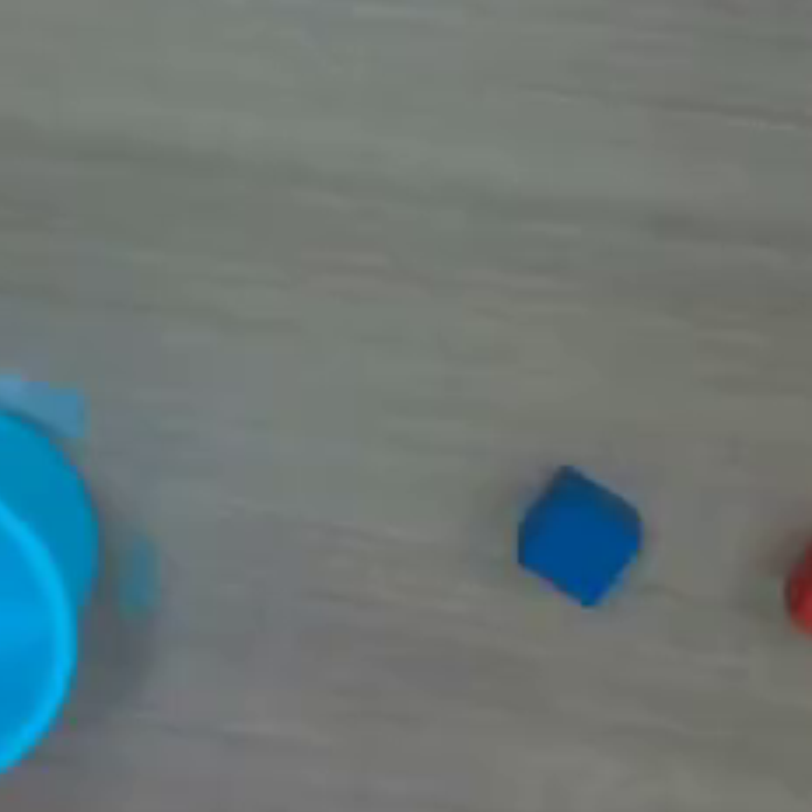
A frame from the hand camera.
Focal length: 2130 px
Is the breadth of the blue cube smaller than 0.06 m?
yes

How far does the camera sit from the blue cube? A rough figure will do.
0.61 m

